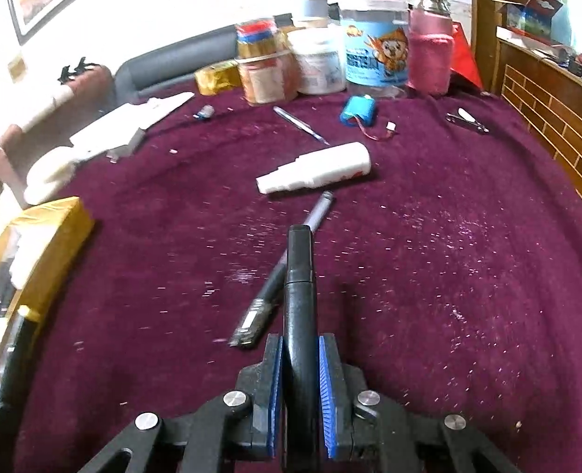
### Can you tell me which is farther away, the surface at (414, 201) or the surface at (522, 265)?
the surface at (414, 201)

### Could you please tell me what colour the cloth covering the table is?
Dark purple or maroon

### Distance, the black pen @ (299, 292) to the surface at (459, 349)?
10.4 cm

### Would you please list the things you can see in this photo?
There are pen-like objects, a small white bottle, a small blue object, several jars and containers, a yellow box and a gripper, with a cloth-covered table beneath.

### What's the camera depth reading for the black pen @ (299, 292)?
12.6 cm

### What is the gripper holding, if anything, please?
A slim black pen-like object

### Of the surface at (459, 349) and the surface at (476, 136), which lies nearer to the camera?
the surface at (459, 349)

